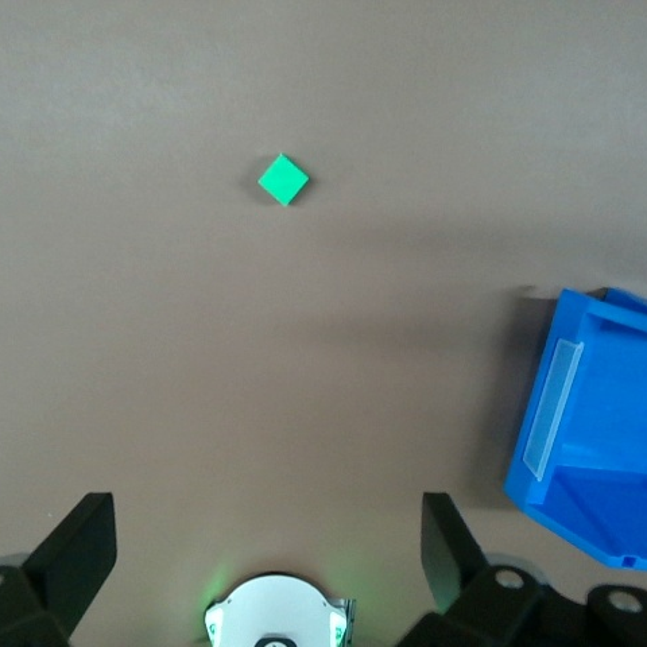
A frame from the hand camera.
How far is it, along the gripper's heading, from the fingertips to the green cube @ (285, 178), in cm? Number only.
33.2

